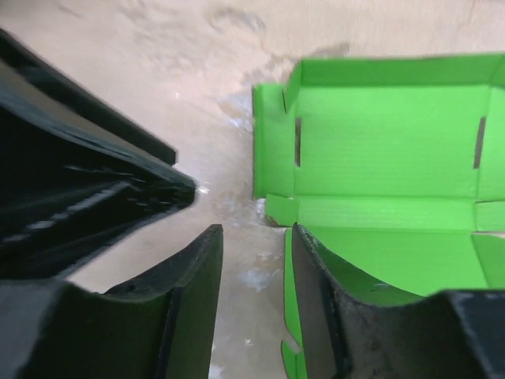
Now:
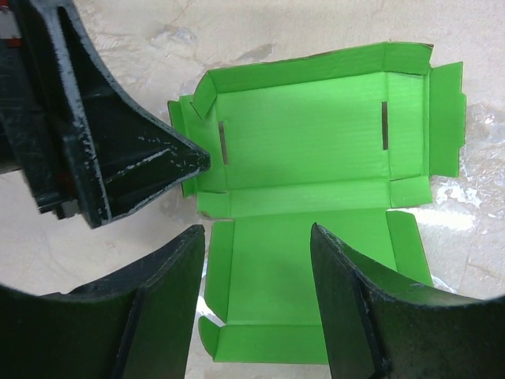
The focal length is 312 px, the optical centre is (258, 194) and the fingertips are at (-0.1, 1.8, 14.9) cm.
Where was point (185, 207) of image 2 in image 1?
[241, 210]
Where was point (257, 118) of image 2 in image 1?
[341, 119]
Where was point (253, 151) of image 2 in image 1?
[329, 155]
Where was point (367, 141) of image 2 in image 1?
[457, 157]
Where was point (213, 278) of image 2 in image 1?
[287, 297]
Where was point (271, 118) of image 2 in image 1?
[355, 121]
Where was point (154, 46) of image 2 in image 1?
[214, 29]
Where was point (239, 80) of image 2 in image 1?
[330, 75]
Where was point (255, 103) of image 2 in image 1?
[341, 102]
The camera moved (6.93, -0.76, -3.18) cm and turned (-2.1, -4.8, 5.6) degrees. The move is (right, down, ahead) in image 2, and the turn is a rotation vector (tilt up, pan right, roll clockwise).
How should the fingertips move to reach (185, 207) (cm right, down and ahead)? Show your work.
In image 1: (241, 210)
Lens distortion: small
Corrected for the turn = (241, 210) rotated by (2.1, 4.8, -5.6) degrees = (268, 199)
Disparity in x = 268 - 185 = 83 px
Pixels from centre = 268 - 258 = 10 px
Depth = (focal length × move right - pixels from centre × move ahead) / disparity = (312 × 6.93 - 10 × (-3.18)) / 83 = (2162.16 - (-31.8)) / 83 = 2193.96 / 83 = 26.4 cm
Right of the camera = (x - centre x) × depth / focal length = (185 - 258) × 26.4 / 312 = -6.2 cm
Down from the camera = (y - centre y) × depth / focal length = (207 - 194) × 26.4 / 312 = 1.1 cm
From the fingertips = (right, down, depth) - fingertips = (-6.2, 1.1, 26.4) - (-0.1, 1.8, 14.9) = (-6.1, -0.7, 11.5) cm
If I closed now, would that point be between the fingertips? no
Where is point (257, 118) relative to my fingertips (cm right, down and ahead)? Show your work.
In image 1: (341, 119)
Lens distortion: small
Corrected for the turn = (341, 119) rotated by (2.1, 4.8, -5.6) degrees = (362, 95)
Disparity in x = 362 - 257 = 105 px
Pixels from centre = 362 - 258 = 104 px
Depth = (focal length × move right - pixels from centre × move ahead) / disparity = (312 × 6.93 - 104 × (-3.18)) / 105 = (2162.16 - (-330.72)) / 105 = 2492.88 / 105 = 23.7 cm
Right of the camera = (x - centre x) × depth / focal length = (257 - 258) × 23.7 / 312 = -0.1 cm
Down from the camera = (y - centre y) × depth / focal length = (118 - 194) × 23.7 / 312 = -5.8 cm
From the fingertips = (right, down, depth) - fingertips = (-0.1, -5.8, 23.7) - (-0.1, 1.8, 14.9) = (0.0, -7.6, 8.8) cm
If I closed now, would that point be between the fingertips? no
